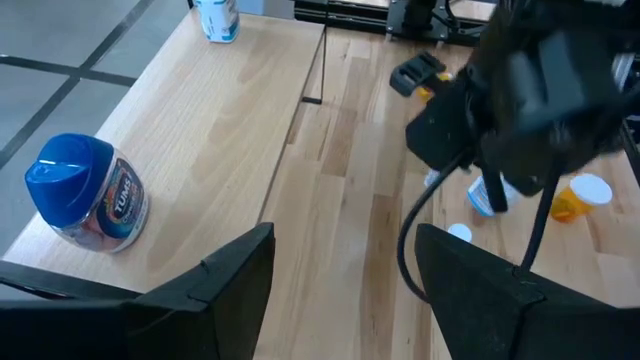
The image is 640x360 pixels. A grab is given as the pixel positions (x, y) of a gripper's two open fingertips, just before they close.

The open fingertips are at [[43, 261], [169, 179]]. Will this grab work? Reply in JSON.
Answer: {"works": false, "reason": "slips"}

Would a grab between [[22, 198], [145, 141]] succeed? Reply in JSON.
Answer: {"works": true}

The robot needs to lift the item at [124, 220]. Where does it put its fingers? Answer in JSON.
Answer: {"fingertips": [[63, 244], [114, 142]]}

